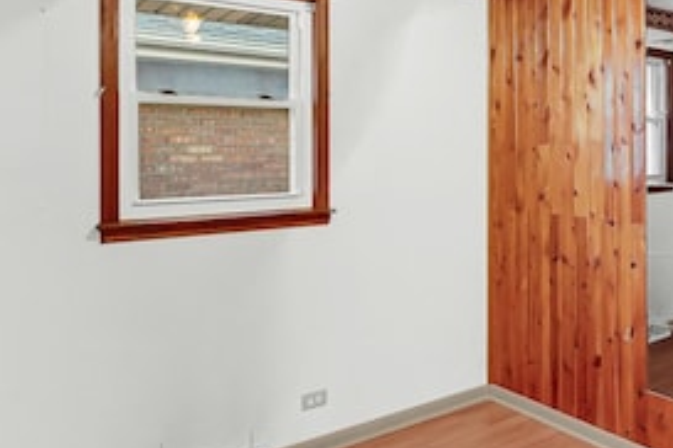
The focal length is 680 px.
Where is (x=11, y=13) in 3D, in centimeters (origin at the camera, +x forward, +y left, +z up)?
(254, 111, 75)

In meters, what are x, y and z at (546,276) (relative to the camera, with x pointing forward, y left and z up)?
(3.44, -1.10, -0.28)

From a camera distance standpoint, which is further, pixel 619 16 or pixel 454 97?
pixel 454 97

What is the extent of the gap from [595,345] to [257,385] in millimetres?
1578

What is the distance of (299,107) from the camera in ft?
10.4

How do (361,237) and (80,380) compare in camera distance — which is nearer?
(80,380)

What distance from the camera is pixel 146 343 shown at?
2869mm

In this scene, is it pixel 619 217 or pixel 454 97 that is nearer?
pixel 619 217

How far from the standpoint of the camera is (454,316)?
145 inches

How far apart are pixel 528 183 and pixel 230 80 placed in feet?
5.26

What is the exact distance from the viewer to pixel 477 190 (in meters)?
3.71

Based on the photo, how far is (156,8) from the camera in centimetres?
285

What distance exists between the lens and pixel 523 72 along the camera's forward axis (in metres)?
3.46

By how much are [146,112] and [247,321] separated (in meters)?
0.97

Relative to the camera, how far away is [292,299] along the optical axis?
3172 mm

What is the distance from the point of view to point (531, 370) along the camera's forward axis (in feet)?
11.7

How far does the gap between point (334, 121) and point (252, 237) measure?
25.9 inches

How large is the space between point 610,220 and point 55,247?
2315 millimetres

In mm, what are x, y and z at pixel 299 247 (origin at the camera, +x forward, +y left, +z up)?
(3172, 143, -96)

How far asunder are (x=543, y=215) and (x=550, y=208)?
2.6 inches

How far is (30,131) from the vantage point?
2.60 m
